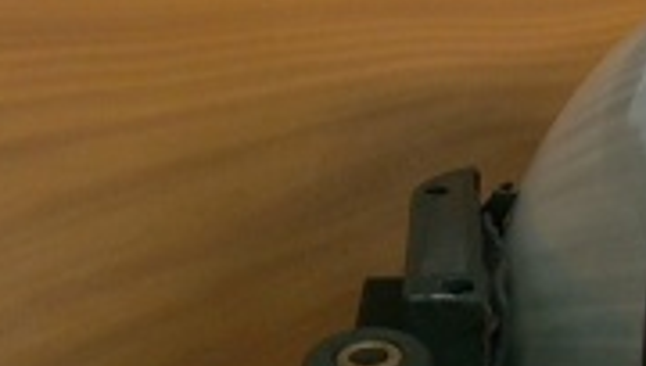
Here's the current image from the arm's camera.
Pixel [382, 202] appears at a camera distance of 14.4 centimeters.
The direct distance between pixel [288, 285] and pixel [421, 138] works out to 4.0 centimeters.
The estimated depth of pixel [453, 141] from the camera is 15.2 centimeters.
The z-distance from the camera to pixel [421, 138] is 15.1 centimeters.
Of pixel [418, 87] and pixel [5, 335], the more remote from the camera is pixel [418, 87].
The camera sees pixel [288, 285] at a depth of 13.4 centimeters.
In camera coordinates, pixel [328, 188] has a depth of 14.3 centimeters.
